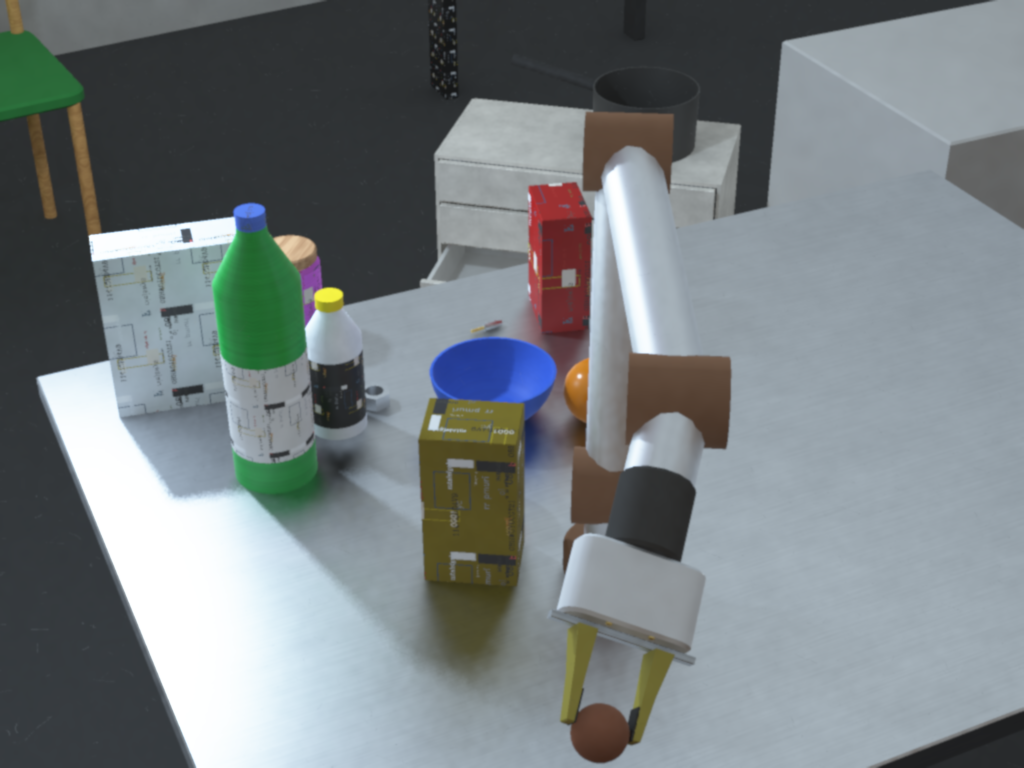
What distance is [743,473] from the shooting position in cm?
173.1

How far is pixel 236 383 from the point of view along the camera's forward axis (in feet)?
5.37

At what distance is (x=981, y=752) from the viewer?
2406 millimetres

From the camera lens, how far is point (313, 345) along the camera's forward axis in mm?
1727

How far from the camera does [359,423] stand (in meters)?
1.79

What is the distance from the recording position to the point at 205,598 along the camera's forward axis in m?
1.57

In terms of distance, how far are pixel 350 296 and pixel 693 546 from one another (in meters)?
2.01

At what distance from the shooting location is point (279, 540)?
164.0cm

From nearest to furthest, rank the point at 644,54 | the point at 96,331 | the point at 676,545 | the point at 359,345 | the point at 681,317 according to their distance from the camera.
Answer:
the point at 676,545 → the point at 681,317 → the point at 359,345 → the point at 96,331 → the point at 644,54

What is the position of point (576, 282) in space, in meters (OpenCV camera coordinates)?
(0.077, -0.121, 1.938)

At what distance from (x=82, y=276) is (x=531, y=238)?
1.91 m

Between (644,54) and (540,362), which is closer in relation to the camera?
(540,362)

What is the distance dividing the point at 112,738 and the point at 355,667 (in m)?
1.09

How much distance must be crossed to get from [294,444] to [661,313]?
52.7 centimetres

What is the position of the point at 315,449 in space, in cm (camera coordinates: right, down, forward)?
(-20.9, 7.0, 172.6)

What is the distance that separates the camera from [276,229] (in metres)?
3.79

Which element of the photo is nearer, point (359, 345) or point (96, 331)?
point (359, 345)

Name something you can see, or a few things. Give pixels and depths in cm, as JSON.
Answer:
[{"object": "ball", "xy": [600, 733], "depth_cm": 115.0}, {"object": "bottle", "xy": [336, 369], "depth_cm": 173.6}]
